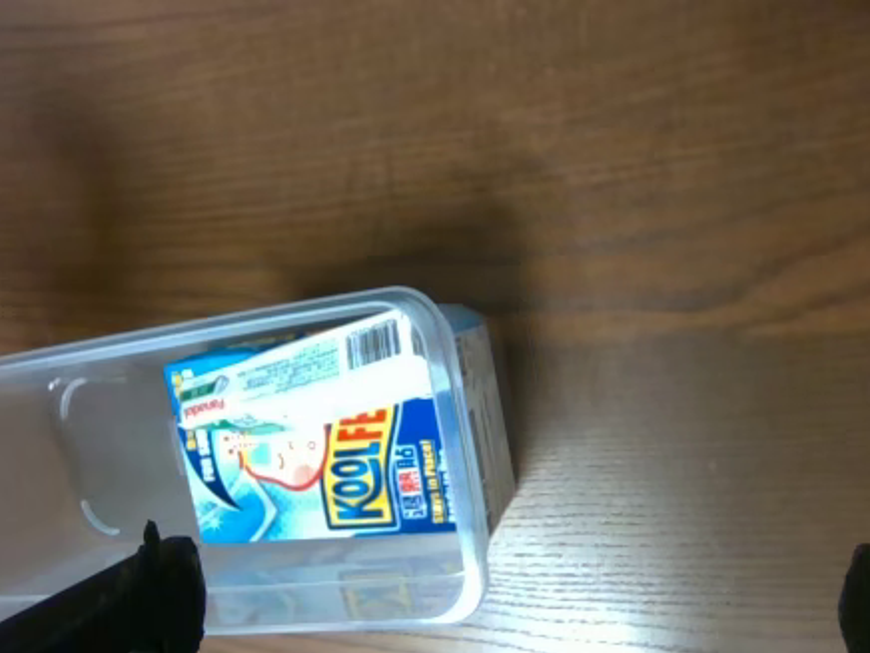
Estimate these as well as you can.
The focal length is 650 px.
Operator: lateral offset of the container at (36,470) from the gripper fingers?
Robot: 30.3 cm to the left
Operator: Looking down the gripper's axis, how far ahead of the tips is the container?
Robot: 25.9 cm
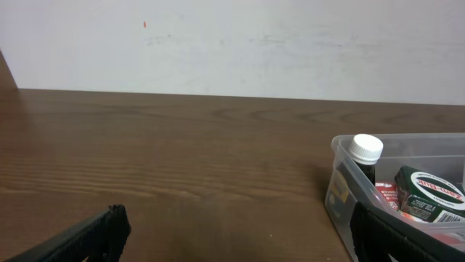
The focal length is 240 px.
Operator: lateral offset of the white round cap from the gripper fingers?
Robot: 13.4 cm to the right
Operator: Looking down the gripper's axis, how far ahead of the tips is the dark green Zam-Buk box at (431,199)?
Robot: 12.0 cm
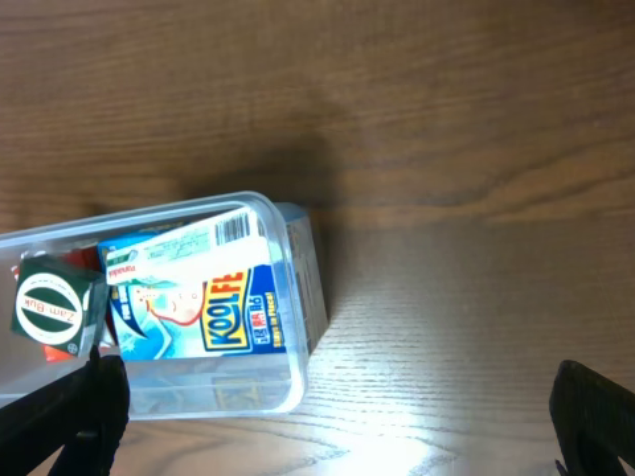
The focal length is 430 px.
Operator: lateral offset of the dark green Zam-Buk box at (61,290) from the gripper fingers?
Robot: 20.9 cm to the left
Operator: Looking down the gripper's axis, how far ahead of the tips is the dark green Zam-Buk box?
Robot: 20.1 cm
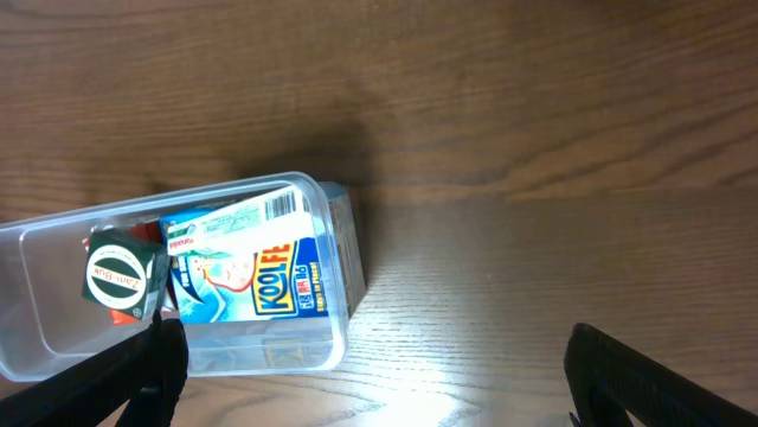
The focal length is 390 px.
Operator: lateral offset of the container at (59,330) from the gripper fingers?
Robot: 30.1 cm to the left
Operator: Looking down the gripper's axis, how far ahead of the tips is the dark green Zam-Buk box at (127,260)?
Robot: 20.1 cm
